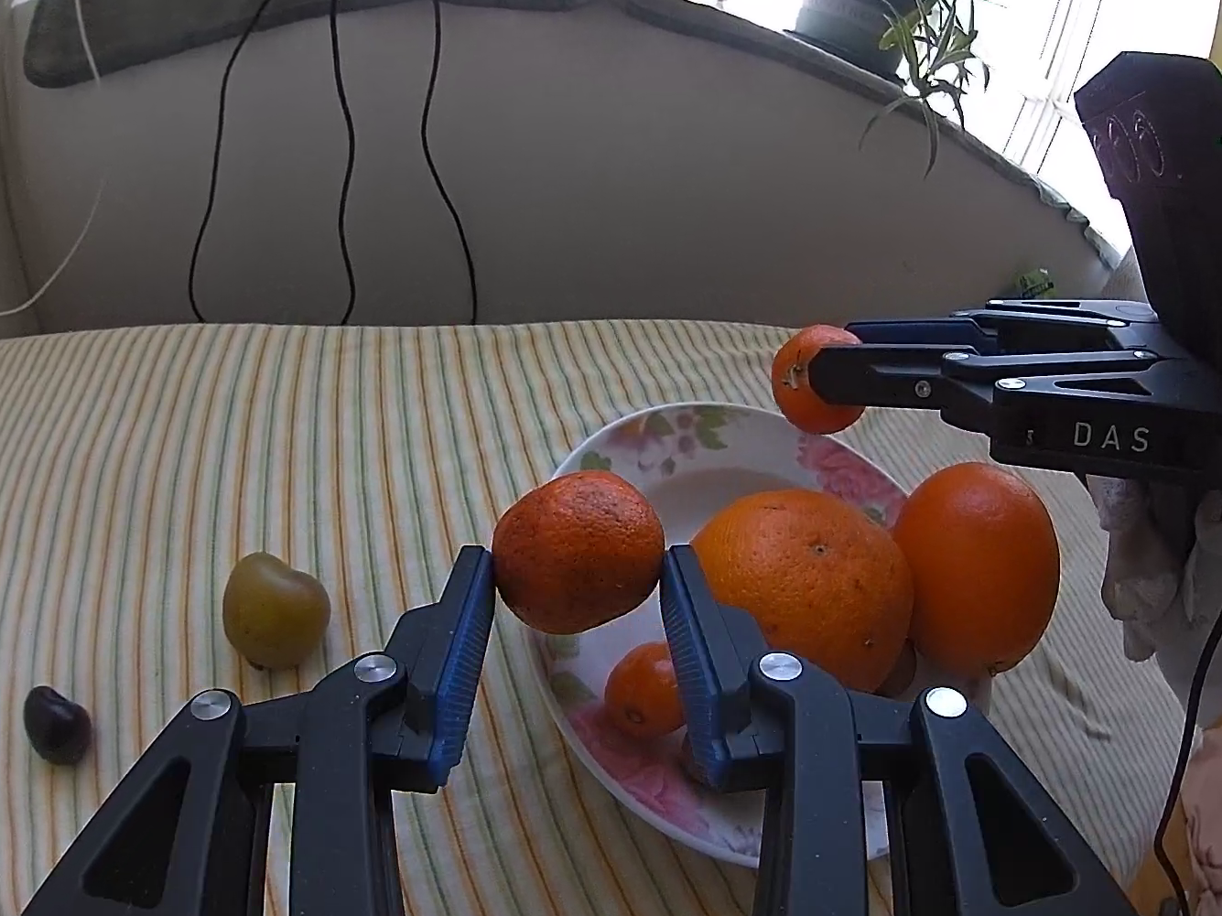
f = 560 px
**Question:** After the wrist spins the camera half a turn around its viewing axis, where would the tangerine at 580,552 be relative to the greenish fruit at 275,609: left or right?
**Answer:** Left

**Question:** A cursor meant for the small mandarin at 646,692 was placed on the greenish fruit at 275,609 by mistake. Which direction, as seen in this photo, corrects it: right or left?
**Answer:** Right

